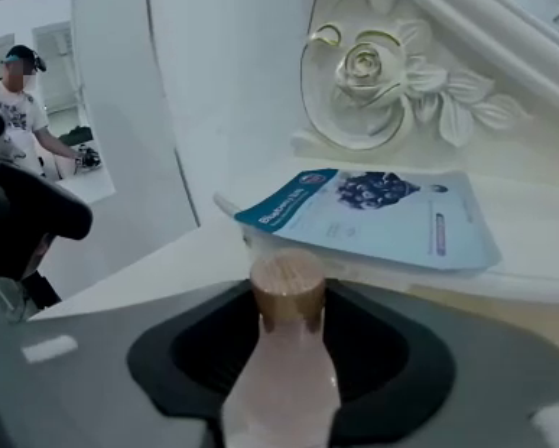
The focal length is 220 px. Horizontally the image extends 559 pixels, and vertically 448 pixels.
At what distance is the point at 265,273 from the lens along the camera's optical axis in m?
0.096

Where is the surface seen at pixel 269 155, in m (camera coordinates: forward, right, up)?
(0.385, -0.020, 0.124)

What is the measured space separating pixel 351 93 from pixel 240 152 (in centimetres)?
32.1

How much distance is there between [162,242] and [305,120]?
788 millimetres

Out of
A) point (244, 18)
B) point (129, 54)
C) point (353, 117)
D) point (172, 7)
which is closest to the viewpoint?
point (353, 117)

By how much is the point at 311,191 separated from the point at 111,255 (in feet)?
2.748

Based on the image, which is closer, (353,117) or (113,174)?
(353,117)

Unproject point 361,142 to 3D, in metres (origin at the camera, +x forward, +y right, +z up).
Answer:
(0.199, 0.083, 0.080)

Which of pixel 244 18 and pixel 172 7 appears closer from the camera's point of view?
pixel 244 18

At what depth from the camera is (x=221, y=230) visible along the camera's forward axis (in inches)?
13.11

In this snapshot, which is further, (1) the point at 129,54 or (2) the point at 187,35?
(1) the point at 129,54

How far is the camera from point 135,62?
1.689ft

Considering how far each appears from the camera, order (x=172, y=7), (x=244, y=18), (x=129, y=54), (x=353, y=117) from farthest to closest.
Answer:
(x=129, y=54) → (x=172, y=7) → (x=244, y=18) → (x=353, y=117)

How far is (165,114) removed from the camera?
0.652 meters

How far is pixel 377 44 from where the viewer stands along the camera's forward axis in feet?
0.422

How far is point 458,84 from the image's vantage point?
0.117m

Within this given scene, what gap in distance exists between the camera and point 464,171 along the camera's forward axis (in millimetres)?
146

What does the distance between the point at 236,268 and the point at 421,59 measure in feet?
0.918

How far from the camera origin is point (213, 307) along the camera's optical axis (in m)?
0.080

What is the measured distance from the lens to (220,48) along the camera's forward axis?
33.6 centimetres

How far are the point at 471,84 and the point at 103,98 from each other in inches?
33.40

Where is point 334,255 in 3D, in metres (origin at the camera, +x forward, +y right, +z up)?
(0.110, 0.027, -0.016)

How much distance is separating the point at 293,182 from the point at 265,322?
0.127 m
